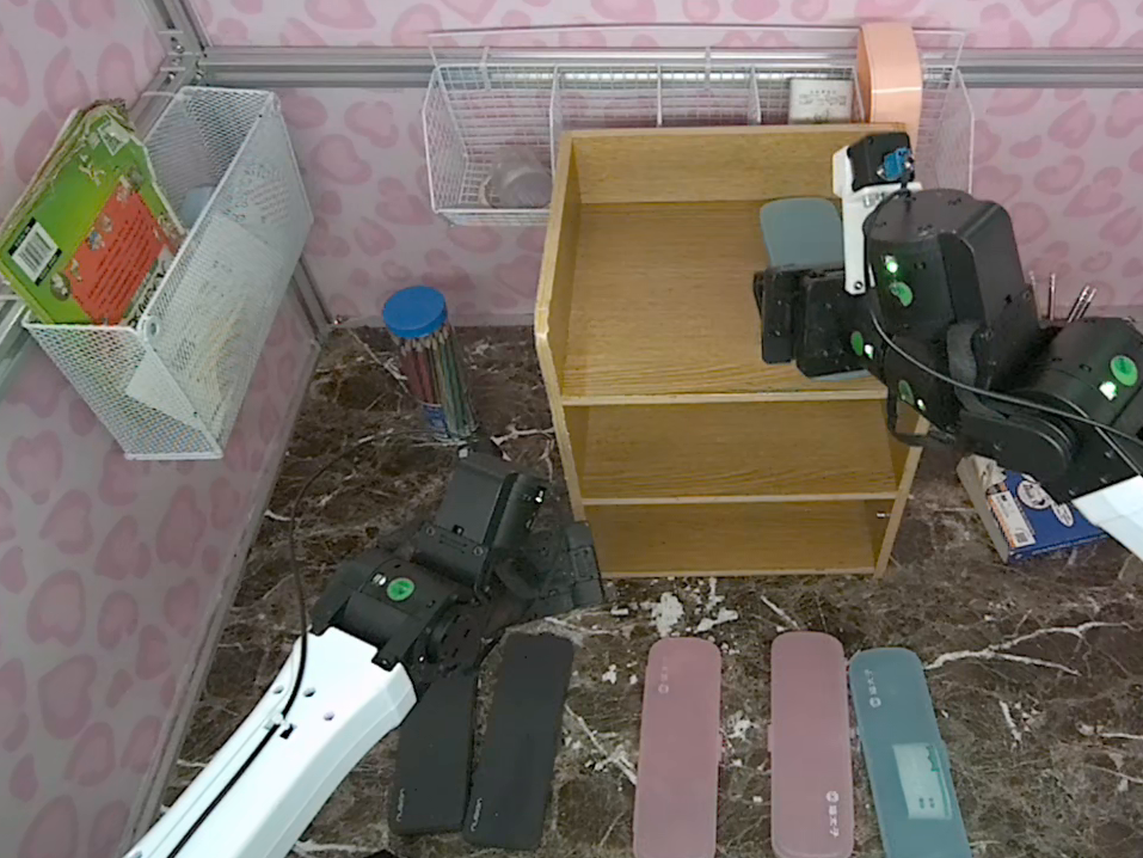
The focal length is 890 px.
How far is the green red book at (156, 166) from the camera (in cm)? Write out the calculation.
Opposite edges: (126, 102), (186, 230)
Actual span ≈ 13.0 cm
Apparent span = √((186 − 126)² + (230 − 102)²) = 141 px
Depth = focal length × actual span ÷ apparent span = 890 × 13.0 ÷ 141 = 82.1 cm
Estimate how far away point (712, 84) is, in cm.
96.3
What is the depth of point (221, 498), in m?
1.05
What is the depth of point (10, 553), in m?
0.74
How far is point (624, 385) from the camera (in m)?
0.74
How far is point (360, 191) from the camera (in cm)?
111.8
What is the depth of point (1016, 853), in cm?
80.6
